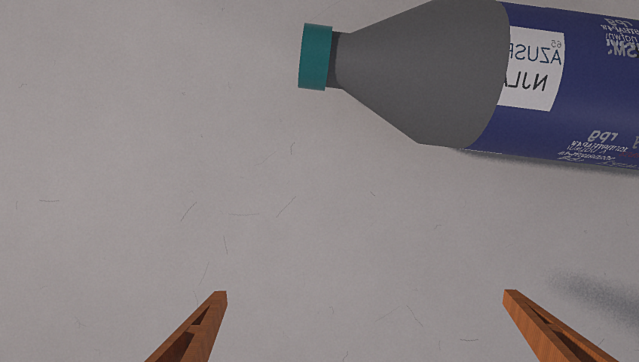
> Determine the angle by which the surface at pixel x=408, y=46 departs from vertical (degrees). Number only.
62
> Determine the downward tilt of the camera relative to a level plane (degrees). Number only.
85
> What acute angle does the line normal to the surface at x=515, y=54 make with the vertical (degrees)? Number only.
4
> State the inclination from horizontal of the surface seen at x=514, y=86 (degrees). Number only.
24
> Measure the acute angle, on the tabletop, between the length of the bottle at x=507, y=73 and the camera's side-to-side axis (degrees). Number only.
6
